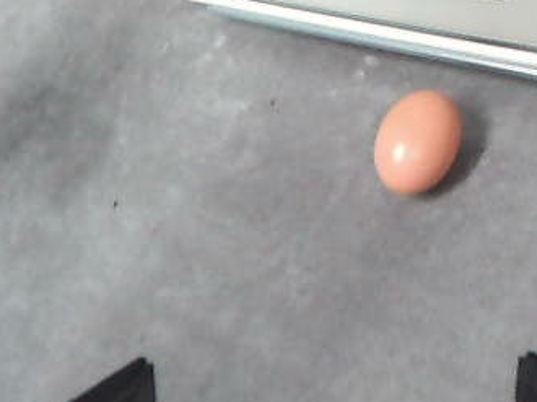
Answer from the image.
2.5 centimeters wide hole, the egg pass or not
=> No
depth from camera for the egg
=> Approximately 37.7 centimeters
